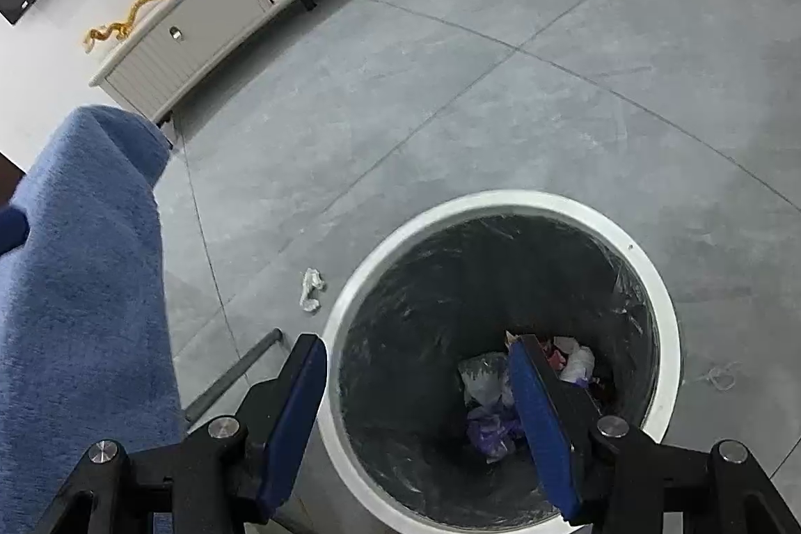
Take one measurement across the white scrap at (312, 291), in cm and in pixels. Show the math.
True size ~ 7.4 cm
Edges: (309, 312), (316, 269)
Apparent size = sqrt((316 - 309)**2 + (312 - 269)**2) = 44 px
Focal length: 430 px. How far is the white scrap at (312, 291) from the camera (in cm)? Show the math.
Depth = focal length * true size / apparent size = 430 * 7.4 / 44 = 72.3 cm
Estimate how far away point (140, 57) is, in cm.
109.6
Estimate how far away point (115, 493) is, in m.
0.052
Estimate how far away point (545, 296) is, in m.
0.376
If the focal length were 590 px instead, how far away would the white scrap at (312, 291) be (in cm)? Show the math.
Depth = focal length * true size / apparent size = 590 * 7.4 / 44 = 99.2 cm
